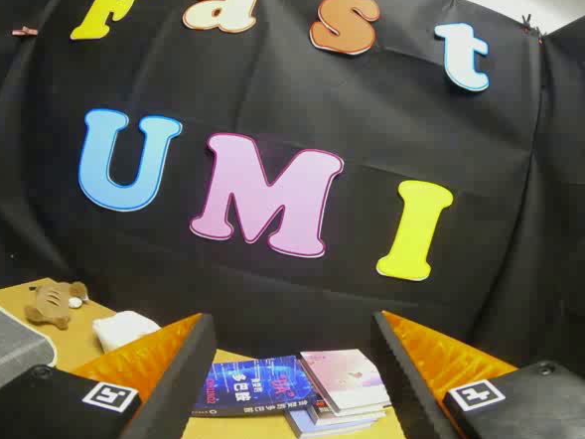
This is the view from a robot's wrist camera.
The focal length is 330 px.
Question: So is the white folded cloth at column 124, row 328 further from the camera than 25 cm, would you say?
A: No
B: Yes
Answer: B

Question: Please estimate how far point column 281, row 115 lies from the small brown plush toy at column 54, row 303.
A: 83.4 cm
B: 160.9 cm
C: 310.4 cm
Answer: A

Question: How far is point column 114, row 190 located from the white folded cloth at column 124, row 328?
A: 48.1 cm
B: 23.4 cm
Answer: A

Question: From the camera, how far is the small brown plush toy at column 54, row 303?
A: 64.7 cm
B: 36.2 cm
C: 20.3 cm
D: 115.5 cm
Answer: A

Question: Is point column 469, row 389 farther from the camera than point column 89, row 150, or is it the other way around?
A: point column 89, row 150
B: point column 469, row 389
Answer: A

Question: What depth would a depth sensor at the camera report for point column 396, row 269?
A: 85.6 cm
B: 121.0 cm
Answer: A

